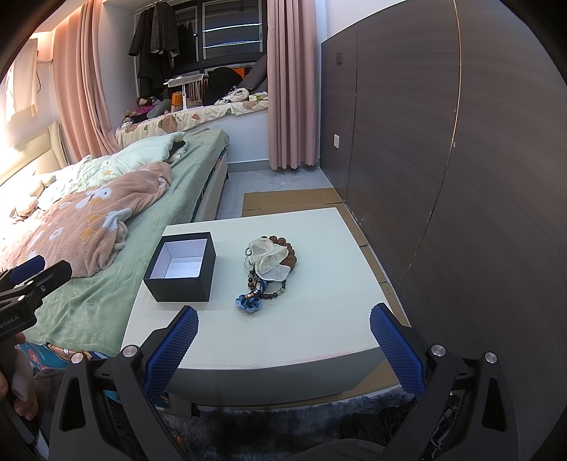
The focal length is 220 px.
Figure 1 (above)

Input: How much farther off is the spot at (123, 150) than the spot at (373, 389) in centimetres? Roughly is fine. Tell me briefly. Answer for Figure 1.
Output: 38cm farther.
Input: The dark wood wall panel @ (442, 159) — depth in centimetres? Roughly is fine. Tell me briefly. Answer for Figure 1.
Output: Estimated at 51cm.
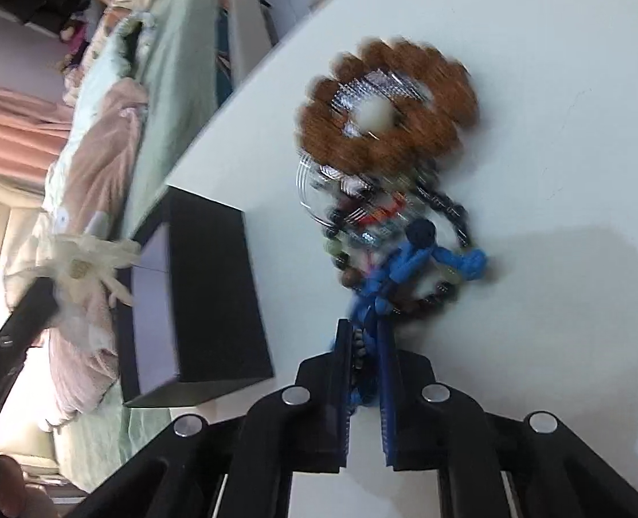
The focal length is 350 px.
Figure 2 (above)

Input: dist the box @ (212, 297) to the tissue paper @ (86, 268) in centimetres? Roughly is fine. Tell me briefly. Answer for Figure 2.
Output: Estimated: 7cm.
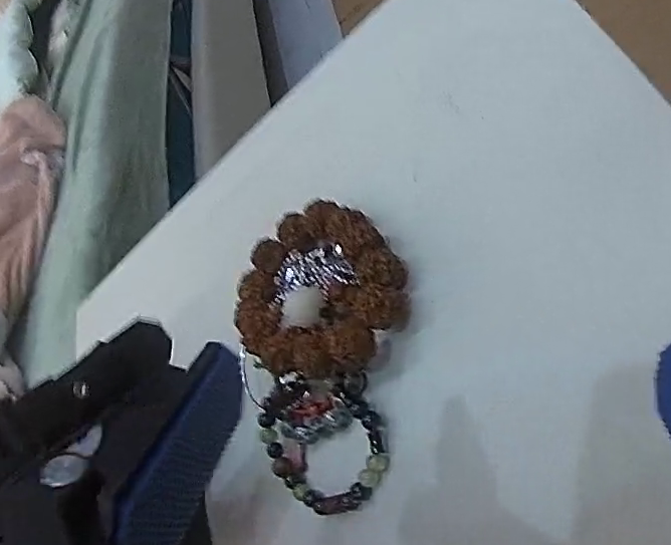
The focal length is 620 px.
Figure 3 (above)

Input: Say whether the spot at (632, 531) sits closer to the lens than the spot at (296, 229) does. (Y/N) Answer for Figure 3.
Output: Y
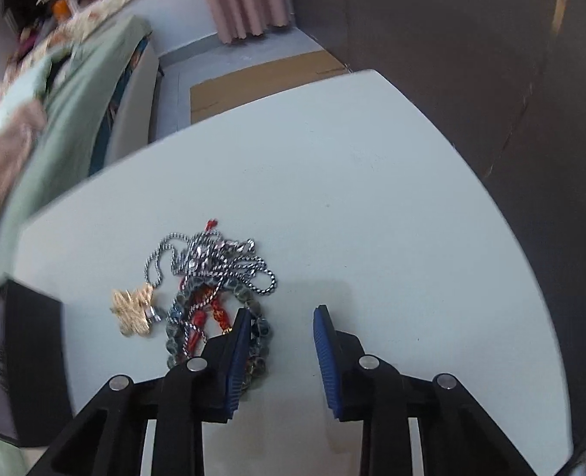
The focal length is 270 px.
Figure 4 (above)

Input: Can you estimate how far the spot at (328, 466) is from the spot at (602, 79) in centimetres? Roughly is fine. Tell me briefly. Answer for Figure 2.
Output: I'd say 16cm.
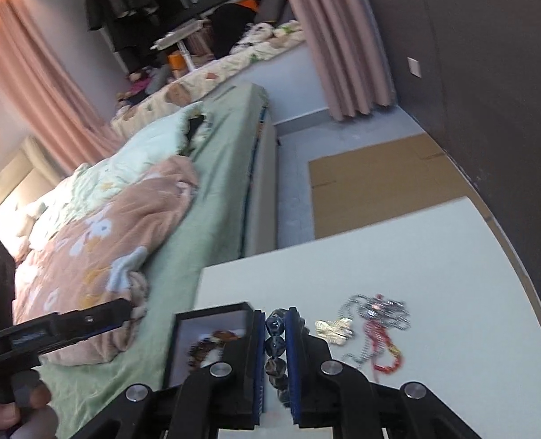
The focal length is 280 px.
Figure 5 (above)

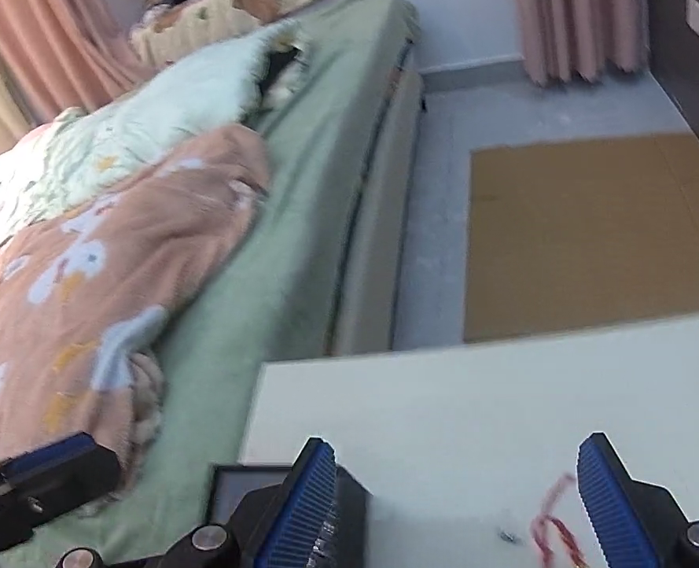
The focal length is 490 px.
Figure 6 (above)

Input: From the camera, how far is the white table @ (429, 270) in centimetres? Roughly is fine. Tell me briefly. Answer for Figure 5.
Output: Maybe 29cm.
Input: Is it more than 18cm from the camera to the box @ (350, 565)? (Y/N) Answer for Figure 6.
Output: Y
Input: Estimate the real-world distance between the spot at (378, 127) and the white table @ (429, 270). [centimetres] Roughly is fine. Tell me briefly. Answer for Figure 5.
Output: 142cm or so.
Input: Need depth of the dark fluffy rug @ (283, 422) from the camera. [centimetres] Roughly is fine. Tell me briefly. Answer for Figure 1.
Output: It's roughly 49cm from the lens.
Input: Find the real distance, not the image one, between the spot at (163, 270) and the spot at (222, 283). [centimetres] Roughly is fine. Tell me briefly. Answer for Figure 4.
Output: Close to 4cm.
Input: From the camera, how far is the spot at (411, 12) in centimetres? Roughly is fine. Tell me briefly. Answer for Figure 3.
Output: It's 32cm away.
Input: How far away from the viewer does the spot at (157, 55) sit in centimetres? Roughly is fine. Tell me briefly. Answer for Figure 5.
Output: Its depth is about 206cm.
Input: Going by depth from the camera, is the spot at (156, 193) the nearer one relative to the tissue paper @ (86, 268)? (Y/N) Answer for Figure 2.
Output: N
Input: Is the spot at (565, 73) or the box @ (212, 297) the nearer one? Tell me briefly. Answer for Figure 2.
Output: The spot at (565, 73), I think.
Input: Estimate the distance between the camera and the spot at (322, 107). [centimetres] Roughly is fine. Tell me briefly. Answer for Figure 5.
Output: Close to 172cm.
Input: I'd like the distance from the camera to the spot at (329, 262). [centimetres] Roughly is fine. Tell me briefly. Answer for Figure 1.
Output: Close to 40cm.
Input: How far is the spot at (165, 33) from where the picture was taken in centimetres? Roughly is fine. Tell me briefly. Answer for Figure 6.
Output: It's about 173cm away.
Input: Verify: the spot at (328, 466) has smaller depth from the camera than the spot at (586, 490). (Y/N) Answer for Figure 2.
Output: N
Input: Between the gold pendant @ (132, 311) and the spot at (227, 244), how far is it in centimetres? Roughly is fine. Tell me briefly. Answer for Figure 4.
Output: Around 8cm, point to point.
